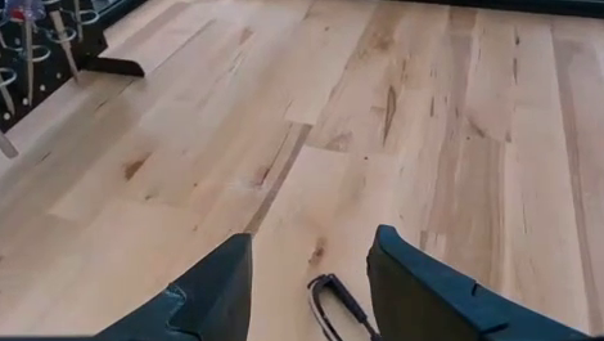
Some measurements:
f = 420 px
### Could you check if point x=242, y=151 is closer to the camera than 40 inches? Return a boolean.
true

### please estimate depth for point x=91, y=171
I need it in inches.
About 14.4 inches.

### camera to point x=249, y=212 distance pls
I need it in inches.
13.0 inches.

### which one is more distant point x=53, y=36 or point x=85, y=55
Point x=85, y=55 is the farther one.

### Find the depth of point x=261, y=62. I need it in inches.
Roughly 19.8 inches from the viewpoint.

